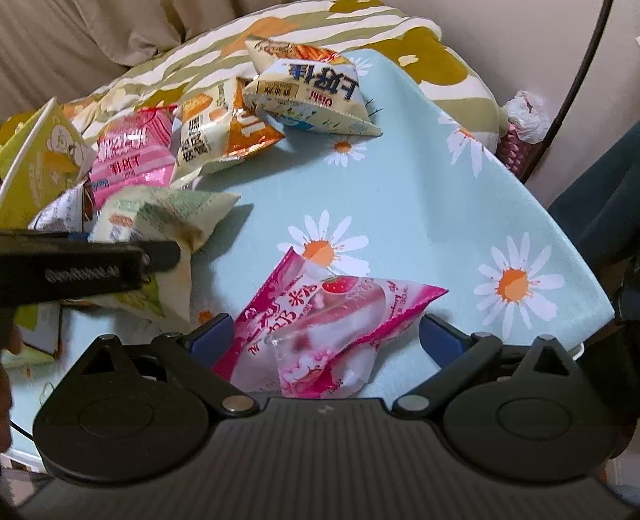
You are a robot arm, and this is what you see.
**If I'm looking through this camera, how far away is pixel x=412, y=46?**
22.9 inches

**Distance between pixel x=549, y=172 and pixel x=218, y=230 please**
33.1 inches

**How far back from the lens is pixel x=255, y=320?**
6.7 inches

**Which is the far one, pixel x=199, y=313 or pixel x=168, y=263?**
pixel x=199, y=313

